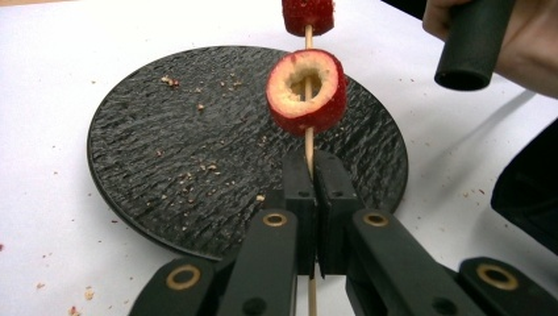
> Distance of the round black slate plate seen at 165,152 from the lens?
7.1 inches
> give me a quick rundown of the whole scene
A black gripper is holding a thin wooden stick with red, pale-centred pieces on it, over a round black textured plate. Crumbs are scattered on the plate and the white surface around it. A hand holding a dark cylindrical handle is at the top right.
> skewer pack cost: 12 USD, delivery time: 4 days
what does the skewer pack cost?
The skewer pack costs 12 USD.
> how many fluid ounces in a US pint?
There are 16 US fluid ounces in a US pint.
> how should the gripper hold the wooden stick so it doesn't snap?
Gently, with light even pressure.
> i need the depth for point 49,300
5.0 inches
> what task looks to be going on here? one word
Skewering
